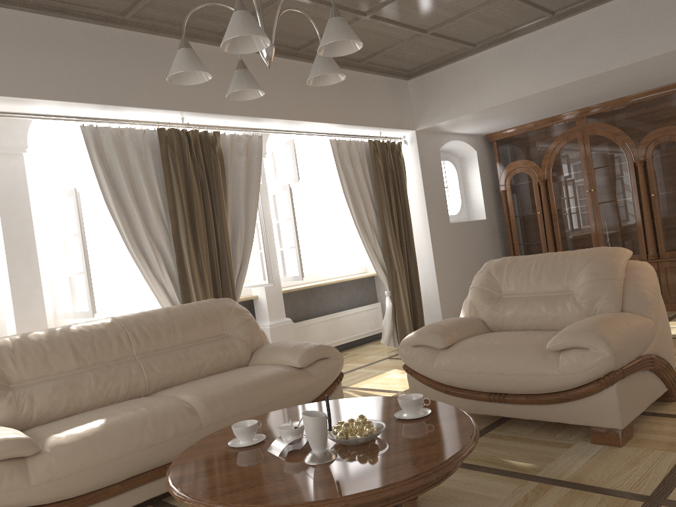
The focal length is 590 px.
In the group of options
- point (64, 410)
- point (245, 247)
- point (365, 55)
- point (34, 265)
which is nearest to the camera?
point (64, 410)

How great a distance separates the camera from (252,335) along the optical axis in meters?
3.82

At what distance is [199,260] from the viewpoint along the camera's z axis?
14.6 feet

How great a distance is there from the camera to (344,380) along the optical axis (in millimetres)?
4996

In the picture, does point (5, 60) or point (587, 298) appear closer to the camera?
point (587, 298)

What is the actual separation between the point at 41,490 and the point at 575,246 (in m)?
6.02

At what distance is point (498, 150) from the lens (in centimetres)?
734

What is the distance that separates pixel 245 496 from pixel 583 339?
181 cm

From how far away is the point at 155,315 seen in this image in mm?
3579

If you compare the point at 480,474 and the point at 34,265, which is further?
the point at 34,265

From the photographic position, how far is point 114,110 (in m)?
4.12

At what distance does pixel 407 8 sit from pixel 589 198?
131 inches

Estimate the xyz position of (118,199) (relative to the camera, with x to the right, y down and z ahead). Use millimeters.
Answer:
(-1574, -391, 4198)

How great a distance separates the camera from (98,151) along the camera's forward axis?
13.3ft

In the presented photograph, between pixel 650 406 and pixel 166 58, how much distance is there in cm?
393

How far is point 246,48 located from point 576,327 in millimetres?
2046

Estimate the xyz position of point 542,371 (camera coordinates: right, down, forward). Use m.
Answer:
(1.02, 0.59, 2.93)

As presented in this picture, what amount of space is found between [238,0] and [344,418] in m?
1.66

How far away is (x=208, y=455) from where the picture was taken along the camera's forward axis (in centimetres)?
222

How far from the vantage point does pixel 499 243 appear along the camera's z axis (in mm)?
7455

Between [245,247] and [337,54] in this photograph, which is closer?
[337,54]

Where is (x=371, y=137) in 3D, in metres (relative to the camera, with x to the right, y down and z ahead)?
(0.35, -1.22, 6.14)

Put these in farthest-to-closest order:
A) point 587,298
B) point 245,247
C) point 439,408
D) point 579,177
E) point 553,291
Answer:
point 579,177 → point 245,247 → point 553,291 → point 587,298 → point 439,408
